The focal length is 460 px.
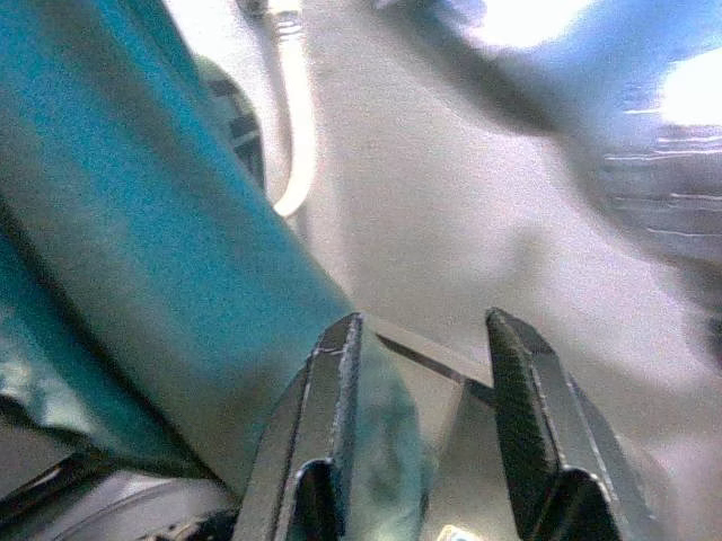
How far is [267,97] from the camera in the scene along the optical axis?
625mm

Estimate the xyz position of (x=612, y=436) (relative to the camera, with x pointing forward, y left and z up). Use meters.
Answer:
(0.071, -0.039, -0.026)

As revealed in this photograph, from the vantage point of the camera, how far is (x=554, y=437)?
0.232 ft

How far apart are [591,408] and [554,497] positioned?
0.052ft

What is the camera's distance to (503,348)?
0.095 meters

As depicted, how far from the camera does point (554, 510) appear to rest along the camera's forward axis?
0.071 metres

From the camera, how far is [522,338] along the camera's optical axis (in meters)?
0.091

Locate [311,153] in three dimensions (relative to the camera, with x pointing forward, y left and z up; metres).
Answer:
(0.676, 0.078, 0.171)

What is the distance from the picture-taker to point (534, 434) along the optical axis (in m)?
0.075

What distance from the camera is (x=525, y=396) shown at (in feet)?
0.267

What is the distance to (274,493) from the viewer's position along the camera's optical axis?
0.065m

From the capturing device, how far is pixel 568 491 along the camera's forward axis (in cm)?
6.8

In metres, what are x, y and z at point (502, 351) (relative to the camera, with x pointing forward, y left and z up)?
(0.096, -0.029, -0.017)

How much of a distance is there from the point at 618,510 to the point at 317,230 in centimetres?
69.7
